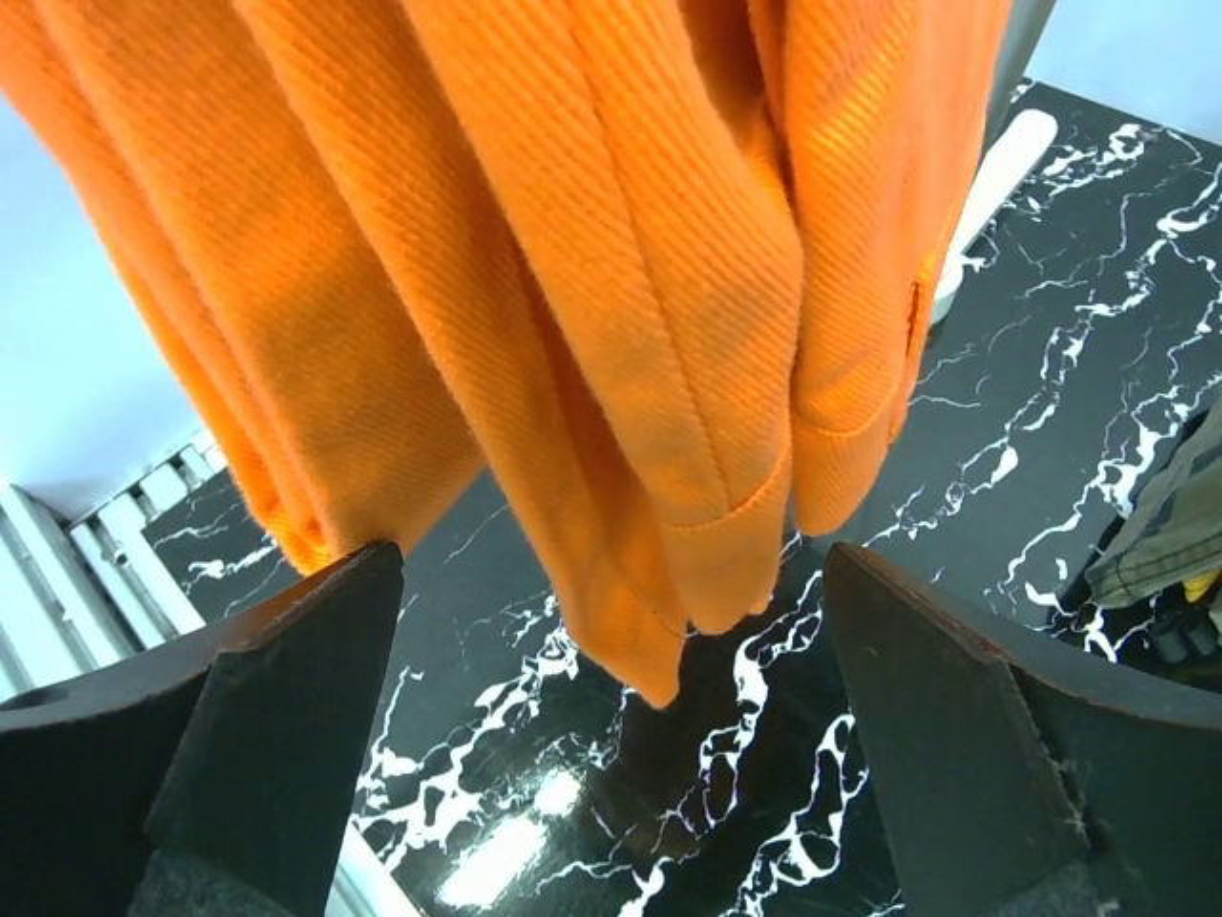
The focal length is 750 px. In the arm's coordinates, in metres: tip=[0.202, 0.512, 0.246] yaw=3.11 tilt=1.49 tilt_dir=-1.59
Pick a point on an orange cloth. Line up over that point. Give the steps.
Orange cloth: at (337, 272)
Going straight down, the gripper lands at: (609, 564)
Error right in the image ≈ -0.031 m
Error up in the image ≈ 0.015 m
Image right, in the arm's axes = (cos(yaw), sin(yaw)) = (cos(3.11), sin(3.11)) = (-1.000, 0.032)
Image up, in the arm's axes = (-sin(yaw), cos(yaw)) = (-0.032, -1.000)
Move = error right × image right + error up × image up = -0.031 × (-1.000, 0.032) + 0.015 × (-0.032, -1.000) = (0.031, -0.016) m
New position = tip + move = (0.202, 0.512) + (0.031, -0.016) = (0.233, 0.496) m
Length of the move = √(0.031² + (-0.016)²) = 0.035 m
Lined up before the move (within 0.02 m)? 0.035 ≥ 0.02, so no
